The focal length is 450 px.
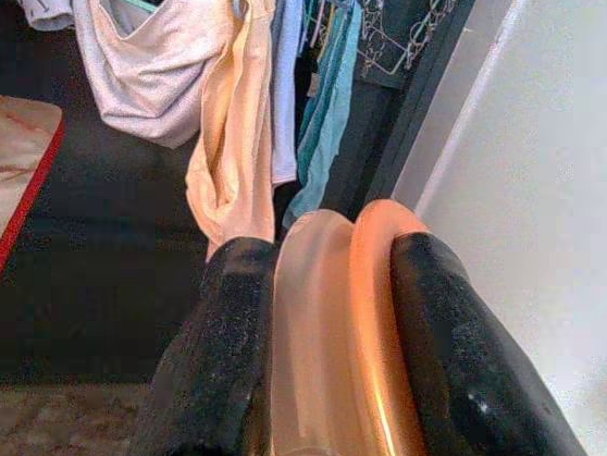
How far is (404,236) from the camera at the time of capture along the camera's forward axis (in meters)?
0.096

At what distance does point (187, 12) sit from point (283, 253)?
0.358m

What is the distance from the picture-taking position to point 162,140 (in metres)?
0.476

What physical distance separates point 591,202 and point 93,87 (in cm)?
56.1

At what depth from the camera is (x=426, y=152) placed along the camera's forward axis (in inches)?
31.62

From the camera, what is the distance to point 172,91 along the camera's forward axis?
0.420m

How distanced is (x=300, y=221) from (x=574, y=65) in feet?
1.960

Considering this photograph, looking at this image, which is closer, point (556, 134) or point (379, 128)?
point (556, 134)

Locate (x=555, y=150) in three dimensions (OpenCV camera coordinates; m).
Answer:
(0.323, -0.099, 0.565)

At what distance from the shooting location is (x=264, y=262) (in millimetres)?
86

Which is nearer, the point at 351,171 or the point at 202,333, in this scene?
the point at 202,333

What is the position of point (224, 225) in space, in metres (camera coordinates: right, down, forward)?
(-0.076, -0.002, 0.433)

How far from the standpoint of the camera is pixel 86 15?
1.464 feet

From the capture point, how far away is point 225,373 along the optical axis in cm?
5.9

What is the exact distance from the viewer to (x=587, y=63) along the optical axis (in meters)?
0.538

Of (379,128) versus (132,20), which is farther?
(379,128)

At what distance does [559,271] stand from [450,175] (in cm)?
27.0
